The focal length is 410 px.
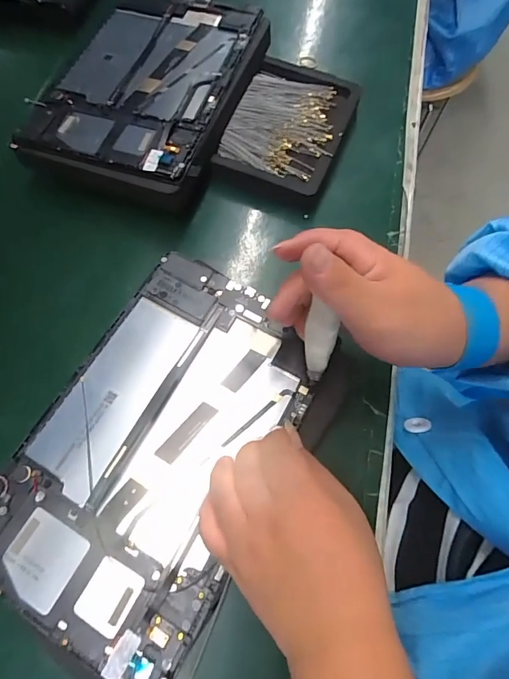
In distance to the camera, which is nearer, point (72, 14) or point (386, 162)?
point (386, 162)

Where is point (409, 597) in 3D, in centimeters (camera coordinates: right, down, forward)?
(9.0, 15.1, 24.7)

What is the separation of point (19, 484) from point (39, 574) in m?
0.05

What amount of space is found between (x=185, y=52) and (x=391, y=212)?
0.796ft

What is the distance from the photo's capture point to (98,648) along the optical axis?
22.1cm

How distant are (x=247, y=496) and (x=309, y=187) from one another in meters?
0.26

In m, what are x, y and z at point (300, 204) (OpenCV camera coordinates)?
(0.041, -0.122, 0.366)

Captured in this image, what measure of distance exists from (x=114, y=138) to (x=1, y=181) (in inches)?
12.47

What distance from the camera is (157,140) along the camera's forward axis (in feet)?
1.07

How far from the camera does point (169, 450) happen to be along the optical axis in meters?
0.26

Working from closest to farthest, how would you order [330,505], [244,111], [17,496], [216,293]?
[330,505], [17,496], [216,293], [244,111]

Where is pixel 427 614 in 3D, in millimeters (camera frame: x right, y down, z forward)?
(95, 151, 233)

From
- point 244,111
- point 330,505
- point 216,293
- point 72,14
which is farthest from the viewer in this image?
point 72,14

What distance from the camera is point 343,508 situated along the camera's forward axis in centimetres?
21.4

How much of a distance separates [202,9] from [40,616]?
1.703 ft

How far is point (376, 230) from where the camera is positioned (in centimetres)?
36.6

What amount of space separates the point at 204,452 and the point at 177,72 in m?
0.33

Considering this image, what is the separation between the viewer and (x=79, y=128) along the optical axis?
0.33 m

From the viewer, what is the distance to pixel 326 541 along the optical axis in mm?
200

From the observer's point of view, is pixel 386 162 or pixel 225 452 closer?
pixel 225 452

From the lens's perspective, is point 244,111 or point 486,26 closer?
point 244,111

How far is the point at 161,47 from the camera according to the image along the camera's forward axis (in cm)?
37.4

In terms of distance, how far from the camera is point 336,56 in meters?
0.44
